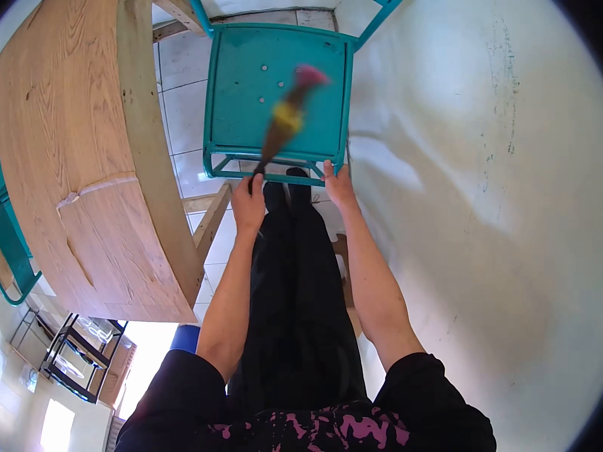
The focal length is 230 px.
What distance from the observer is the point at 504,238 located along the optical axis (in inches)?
10.06

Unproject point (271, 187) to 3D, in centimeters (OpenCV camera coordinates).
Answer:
(-12.8, -16.7, 99.4)

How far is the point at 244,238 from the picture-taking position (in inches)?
17.10

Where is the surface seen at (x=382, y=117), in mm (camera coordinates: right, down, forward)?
(242, -318, 595)

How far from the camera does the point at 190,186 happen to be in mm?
950

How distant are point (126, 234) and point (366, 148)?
763 millimetres

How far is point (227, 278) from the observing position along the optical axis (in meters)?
0.391

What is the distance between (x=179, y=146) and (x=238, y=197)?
24.30 inches

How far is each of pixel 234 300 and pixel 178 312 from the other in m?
0.139

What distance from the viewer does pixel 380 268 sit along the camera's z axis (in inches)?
14.31

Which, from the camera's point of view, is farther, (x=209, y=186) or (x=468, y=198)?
(x=209, y=186)

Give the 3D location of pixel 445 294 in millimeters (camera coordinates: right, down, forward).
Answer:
(317, 143, 416)

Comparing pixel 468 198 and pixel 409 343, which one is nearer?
pixel 409 343

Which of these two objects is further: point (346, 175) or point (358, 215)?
point (346, 175)

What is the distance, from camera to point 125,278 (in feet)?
1.116

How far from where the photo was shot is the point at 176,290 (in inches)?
14.29

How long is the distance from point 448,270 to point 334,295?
30.8 centimetres

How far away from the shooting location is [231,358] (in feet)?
1.038

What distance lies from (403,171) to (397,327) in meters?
0.417

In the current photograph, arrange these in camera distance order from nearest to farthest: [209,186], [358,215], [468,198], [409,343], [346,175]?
1. [409,343]
2. [468,198]
3. [358,215]
4. [346,175]
5. [209,186]

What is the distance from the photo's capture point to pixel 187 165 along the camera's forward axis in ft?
2.965

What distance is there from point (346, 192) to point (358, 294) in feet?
0.717

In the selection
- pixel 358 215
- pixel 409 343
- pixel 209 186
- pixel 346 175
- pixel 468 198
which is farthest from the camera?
pixel 209 186
